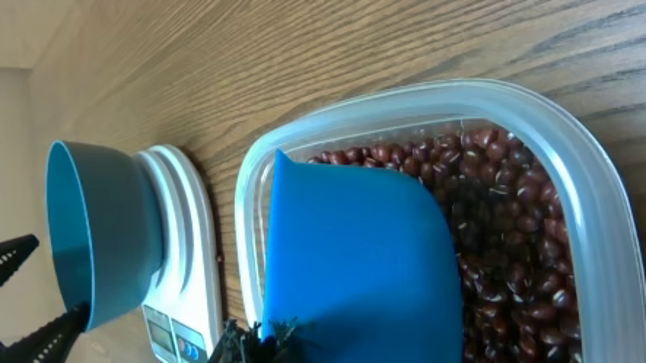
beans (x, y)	(516, 270)
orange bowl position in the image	no orange bowl visible
